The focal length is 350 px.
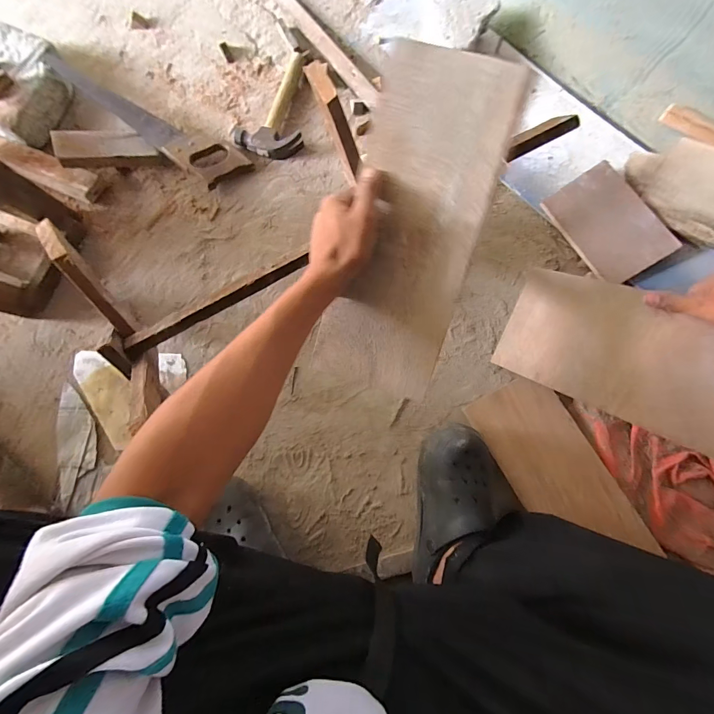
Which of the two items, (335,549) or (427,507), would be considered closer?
(427,507)

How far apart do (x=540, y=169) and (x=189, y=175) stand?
680mm

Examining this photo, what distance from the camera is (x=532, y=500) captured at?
572mm

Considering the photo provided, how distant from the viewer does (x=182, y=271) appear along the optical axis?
67.8cm

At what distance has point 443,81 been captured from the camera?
1.125 feet

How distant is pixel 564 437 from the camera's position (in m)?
0.590

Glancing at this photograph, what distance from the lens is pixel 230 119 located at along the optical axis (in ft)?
2.355

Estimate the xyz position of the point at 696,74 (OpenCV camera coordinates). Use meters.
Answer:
(0.574, -0.479, 0.595)

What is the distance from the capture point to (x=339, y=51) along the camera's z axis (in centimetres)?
69.8

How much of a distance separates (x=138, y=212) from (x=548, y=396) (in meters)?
0.844

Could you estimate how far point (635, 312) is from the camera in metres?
0.487

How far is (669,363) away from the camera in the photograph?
17.92 inches

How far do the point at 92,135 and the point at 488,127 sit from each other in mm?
723

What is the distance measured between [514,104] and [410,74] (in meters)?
0.106

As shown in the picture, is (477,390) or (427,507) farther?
(477,390)

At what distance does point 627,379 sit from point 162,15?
3.717 ft

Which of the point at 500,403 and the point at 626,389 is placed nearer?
the point at 626,389

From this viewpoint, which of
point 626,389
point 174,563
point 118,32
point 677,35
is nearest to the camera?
point 174,563

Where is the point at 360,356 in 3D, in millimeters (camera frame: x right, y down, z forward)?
(4, -1, 424)

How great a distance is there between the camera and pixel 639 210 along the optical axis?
0.597 metres

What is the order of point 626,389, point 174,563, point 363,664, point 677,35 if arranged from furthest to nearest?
point 677,35 → point 626,389 → point 363,664 → point 174,563

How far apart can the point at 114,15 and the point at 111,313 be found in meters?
0.741

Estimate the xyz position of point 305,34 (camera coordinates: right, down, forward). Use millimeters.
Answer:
(-106, -664, 724)
